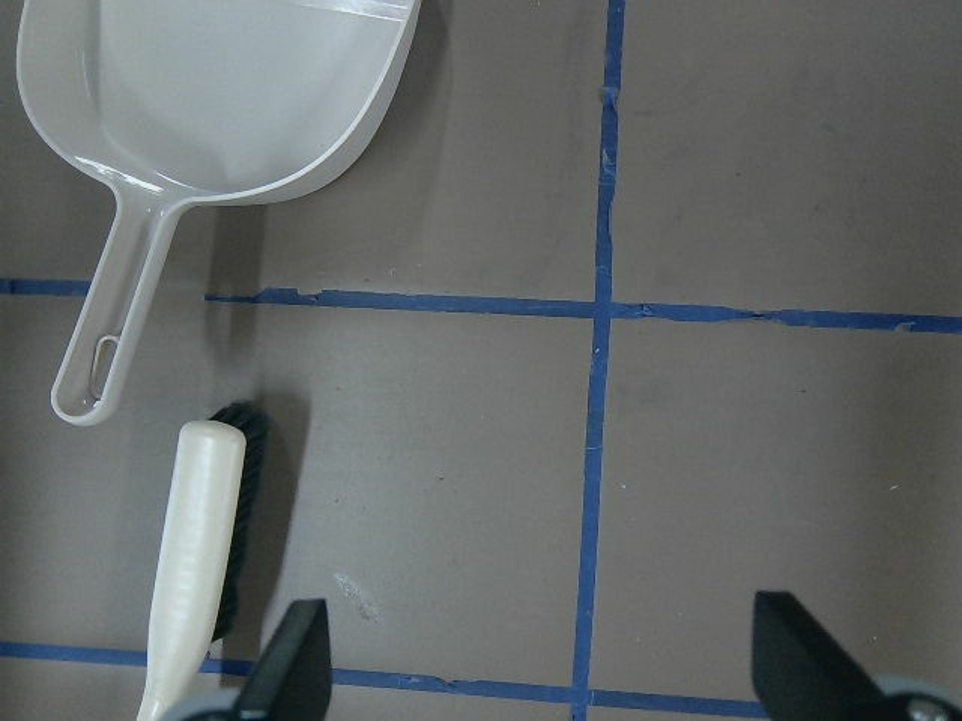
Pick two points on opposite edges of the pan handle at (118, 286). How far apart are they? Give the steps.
True size: about 12.9 cm
Edge pixels: (72, 422), (151, 193)
Size in the image = sqrt((151 - 72)^2 + (422 - 193)^2) = 242 px
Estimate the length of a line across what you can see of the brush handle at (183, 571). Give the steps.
True size: about 3.5 cm
Edge pixels: (158, 567), (222, 578)
Size in the image = sqrt((222 - 158)^2 + (578 - 567)^2) = 65 px
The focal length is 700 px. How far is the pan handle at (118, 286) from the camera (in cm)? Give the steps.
Distance = focal length * true size / size in the image = 700 * 12.9 / 242 = 37.3 cm
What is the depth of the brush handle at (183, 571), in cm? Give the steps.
Distance = focal length * true size / size in the image = 700 * 3.5 / 65 = 37.7 cm
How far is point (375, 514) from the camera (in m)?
0.438
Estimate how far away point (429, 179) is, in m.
0.432
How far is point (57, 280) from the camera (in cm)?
45.1
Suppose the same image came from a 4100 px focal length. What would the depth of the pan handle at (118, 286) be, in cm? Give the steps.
Distance = focal length * true size / size in the image = 4100 * 12.9 / 242 = 218.6 cm
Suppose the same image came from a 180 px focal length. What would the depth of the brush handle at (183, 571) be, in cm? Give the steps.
Distance = focal length * true size / size in the image = 180 * 3.5 / 65 = 9.7 cm
